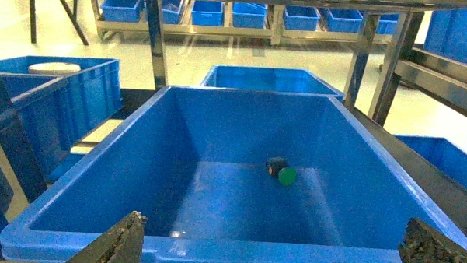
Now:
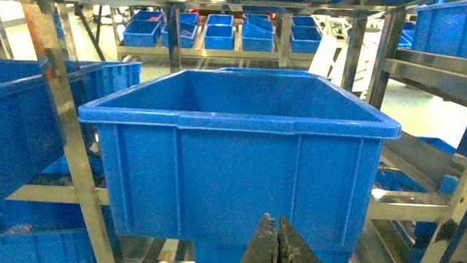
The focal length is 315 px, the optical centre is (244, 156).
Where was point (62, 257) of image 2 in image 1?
out of view
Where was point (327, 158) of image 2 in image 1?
out of view
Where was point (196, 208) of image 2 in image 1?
out of view
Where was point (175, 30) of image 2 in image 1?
[158, 24]
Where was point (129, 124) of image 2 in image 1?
hidden
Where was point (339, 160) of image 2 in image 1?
out of view
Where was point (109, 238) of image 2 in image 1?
out of view
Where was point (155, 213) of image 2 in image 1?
out of view
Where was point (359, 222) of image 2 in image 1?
out of view
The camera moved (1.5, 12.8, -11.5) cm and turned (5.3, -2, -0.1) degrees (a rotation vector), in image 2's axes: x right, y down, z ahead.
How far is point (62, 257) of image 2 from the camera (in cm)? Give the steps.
In image 1: out of view, so can't triangulate
Depth by eye ≈ 81.3 cm
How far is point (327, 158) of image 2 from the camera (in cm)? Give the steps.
In image 1: out of view, so can't triangulate
Depth by eye ≈ 34.3 cm
